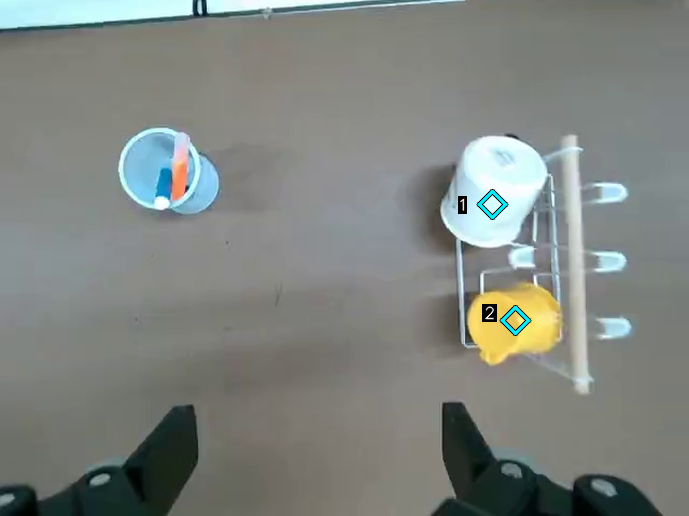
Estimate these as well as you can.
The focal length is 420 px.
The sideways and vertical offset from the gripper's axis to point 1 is 0.155 meters to the right and 0.079 meters up.
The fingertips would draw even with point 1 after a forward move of 0.274 meters.
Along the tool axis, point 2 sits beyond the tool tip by 0.253 meters.
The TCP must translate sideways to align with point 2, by 0.174 meters to the right.
